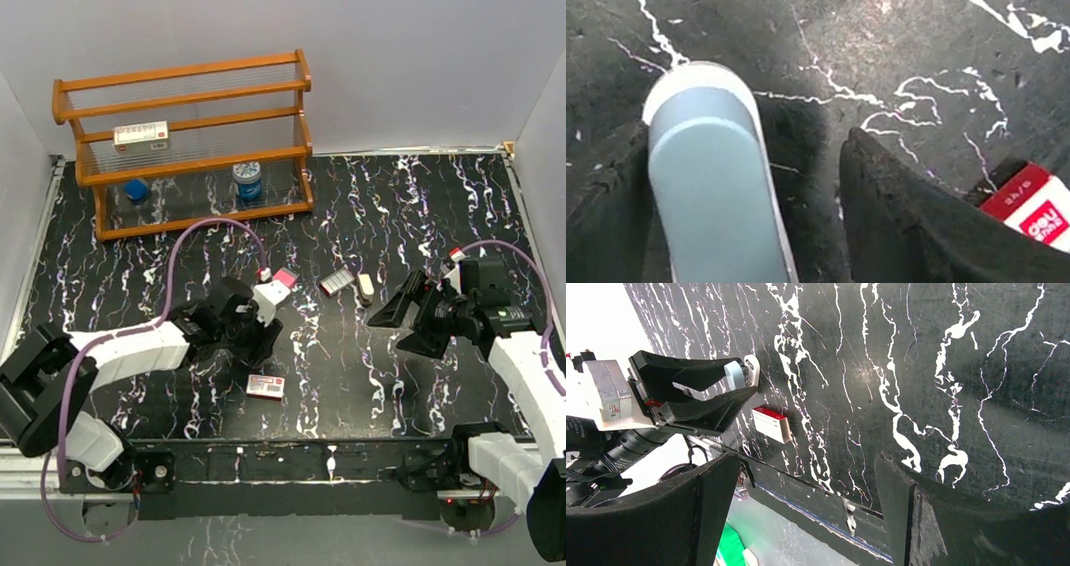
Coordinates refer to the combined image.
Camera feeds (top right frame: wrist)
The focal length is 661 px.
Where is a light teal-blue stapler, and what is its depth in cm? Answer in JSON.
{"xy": [719, 223], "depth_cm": 12.5}
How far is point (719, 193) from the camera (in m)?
0.123
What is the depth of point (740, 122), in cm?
12.2
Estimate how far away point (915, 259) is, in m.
0.080
